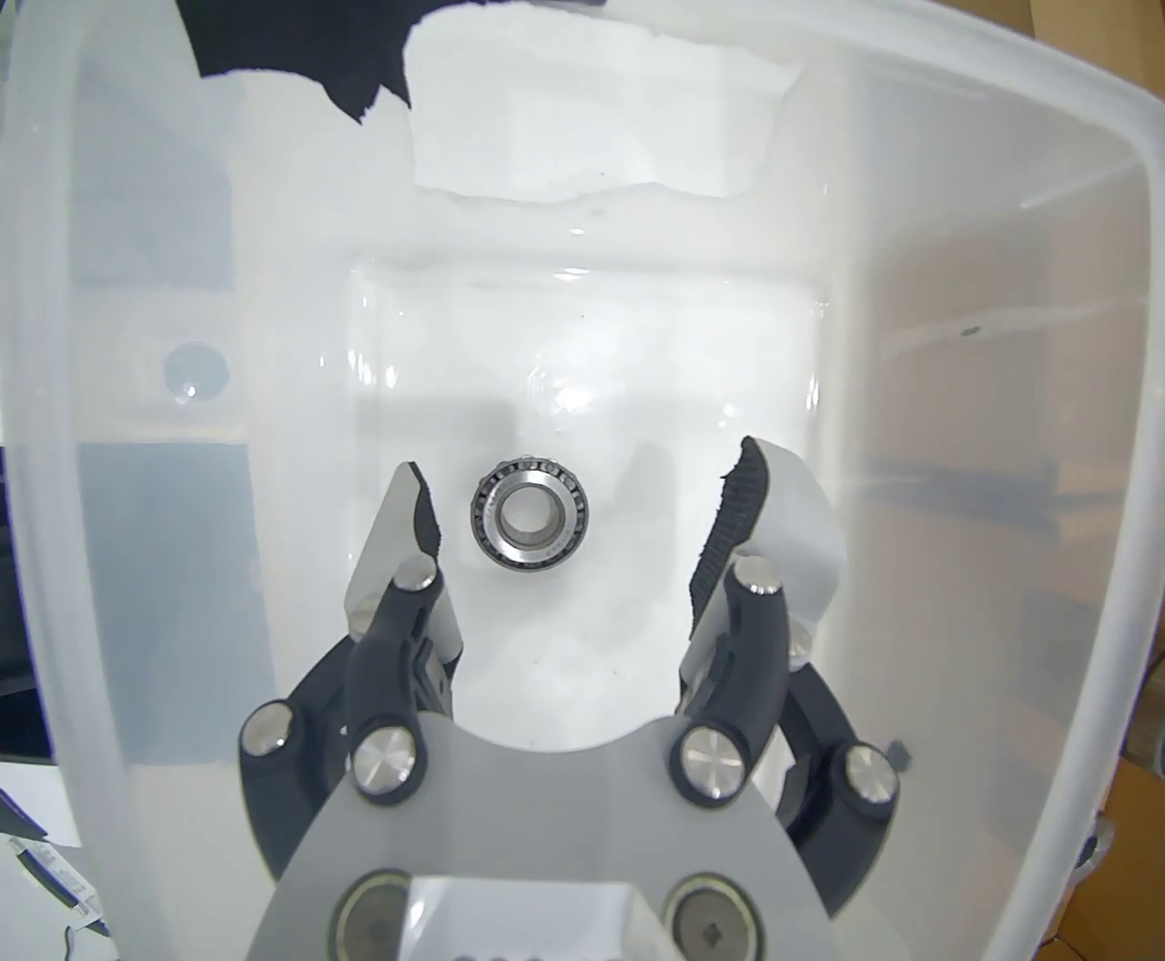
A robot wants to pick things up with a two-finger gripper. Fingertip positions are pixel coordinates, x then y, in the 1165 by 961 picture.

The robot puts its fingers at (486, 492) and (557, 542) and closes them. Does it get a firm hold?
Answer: No

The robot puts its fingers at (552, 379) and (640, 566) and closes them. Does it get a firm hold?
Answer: No

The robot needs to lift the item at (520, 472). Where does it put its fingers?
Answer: [[441, 508], [612, 510]]

